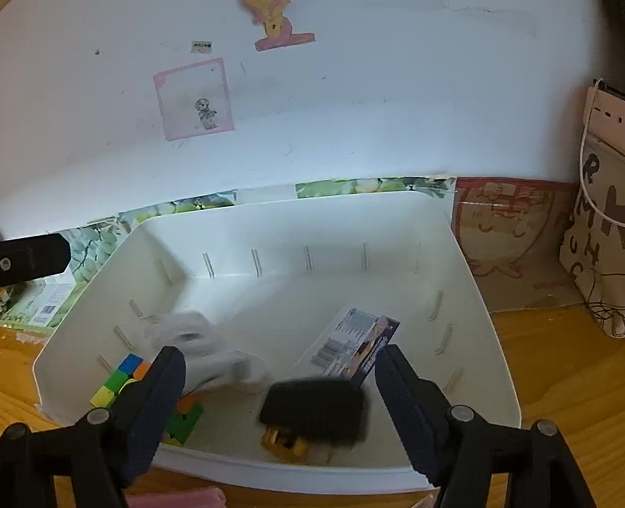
How much further away from here is the spot at (263, 47) than the spot at (176, 481)? A rough figure will do.
6 cm.
the spot at (484, 362) vs the spot at (453, 383), which is further away
1. the spot at (453, 383)
2. the spot at (484, 362)
1
Report the point-to-point distance between the spot at (453, 383) and the spot at (450, 427).
1. 30 cm
2. 16 cm
2
